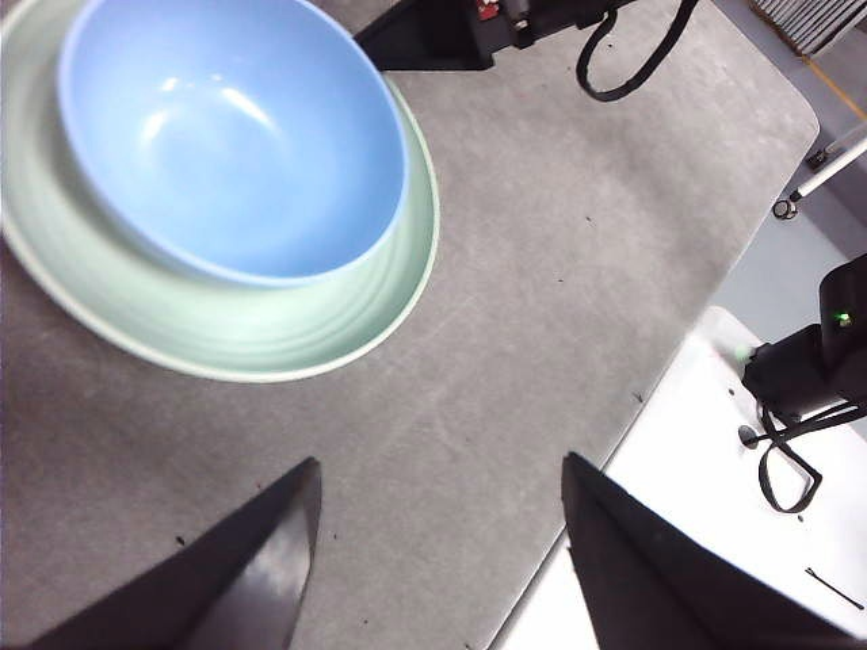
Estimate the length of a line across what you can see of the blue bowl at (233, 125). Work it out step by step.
True size ~ 15.3 cm
Opposite edges: (71, 142), (404, 142)
Apparent size = 404 - 71 = 333 px
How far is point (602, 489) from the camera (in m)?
0.103
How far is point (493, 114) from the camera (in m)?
0.534
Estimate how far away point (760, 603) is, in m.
0.072
